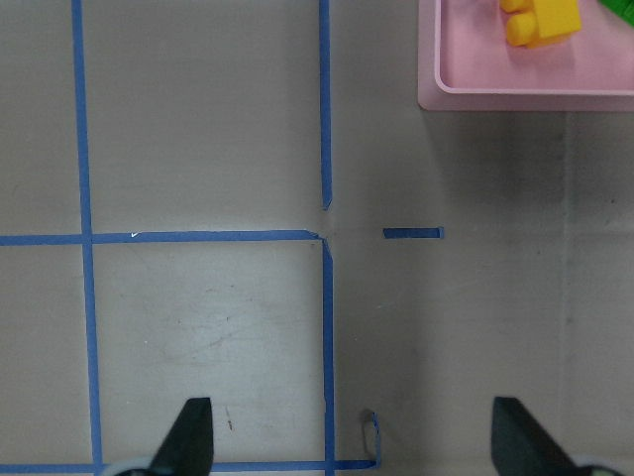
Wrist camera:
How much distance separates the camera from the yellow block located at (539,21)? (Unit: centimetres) 40.9
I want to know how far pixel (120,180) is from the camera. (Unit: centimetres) 45.5
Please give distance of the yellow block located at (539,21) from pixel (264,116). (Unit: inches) 10.4
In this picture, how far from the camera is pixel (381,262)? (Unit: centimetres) 46.1
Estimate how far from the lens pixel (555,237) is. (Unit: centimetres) 45.9
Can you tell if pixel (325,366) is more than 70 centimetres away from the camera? no
